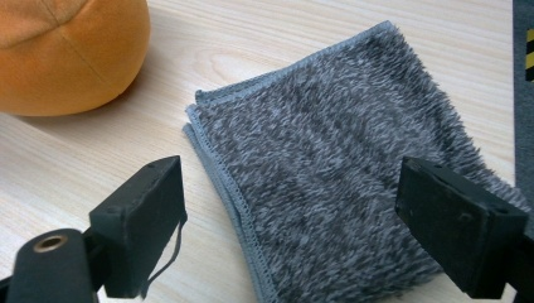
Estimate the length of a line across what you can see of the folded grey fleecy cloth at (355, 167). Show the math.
Physical span ≈ 13.3 cm
Edges: (232, 222), (460, 121)
Span in pixels = √((460 − 232)² + (222 − 121)²) = 249 px
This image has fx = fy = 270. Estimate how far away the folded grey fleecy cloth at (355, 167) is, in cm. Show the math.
Distance = focal length × physical span / span in pixels = 270 × 13.3 / 249 = 14.4 cm
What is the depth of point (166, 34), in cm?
23.1
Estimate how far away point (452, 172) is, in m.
0.08
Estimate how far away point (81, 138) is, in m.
0.18
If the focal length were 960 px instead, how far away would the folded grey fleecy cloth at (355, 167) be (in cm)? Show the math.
Distance = focal length × physical span / span in pixels = 960 × 13.3 / 249 = 51.3 cm
